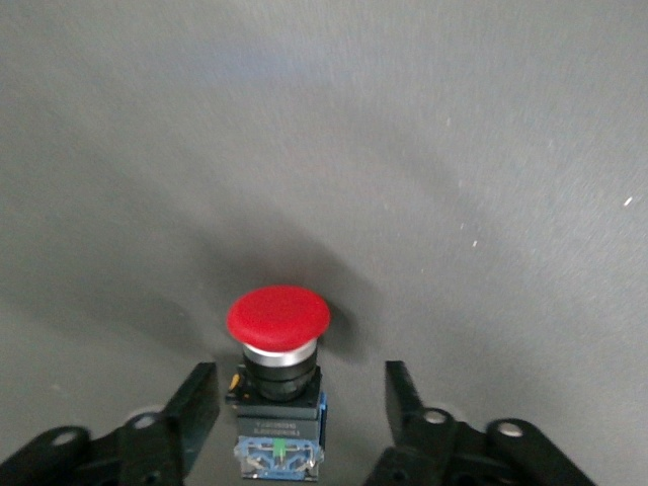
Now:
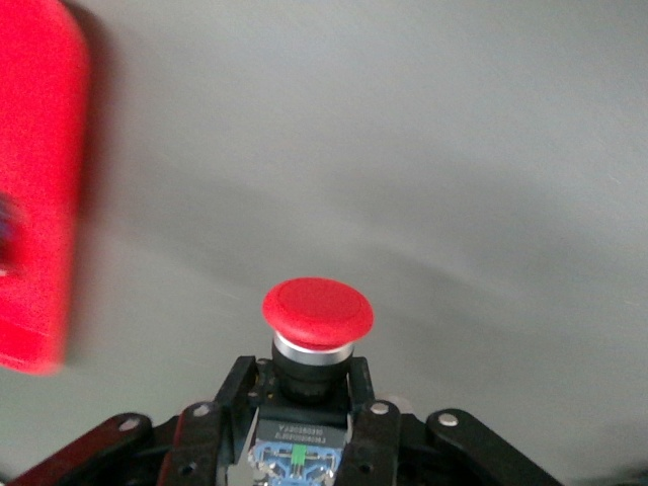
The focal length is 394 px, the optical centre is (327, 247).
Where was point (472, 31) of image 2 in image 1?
out of view
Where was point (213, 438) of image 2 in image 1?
on the gripper
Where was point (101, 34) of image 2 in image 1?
out of view
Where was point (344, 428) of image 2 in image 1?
moved
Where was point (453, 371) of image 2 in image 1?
[192, 321]
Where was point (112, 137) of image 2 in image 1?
out of view
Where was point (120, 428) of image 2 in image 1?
on the gripper
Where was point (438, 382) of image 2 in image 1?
[167, 338]
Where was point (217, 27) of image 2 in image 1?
out of view
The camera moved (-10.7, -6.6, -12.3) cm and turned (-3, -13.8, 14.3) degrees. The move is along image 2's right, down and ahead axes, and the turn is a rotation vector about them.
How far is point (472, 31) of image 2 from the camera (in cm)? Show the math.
In image 1: out of view, so can't triangulate
Estimated depth ≈ 21.8 cm
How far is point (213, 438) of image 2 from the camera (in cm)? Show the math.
In image 1: it moves with the camera, so can't triangulate
Estimated depth ≈ 10.1 cm
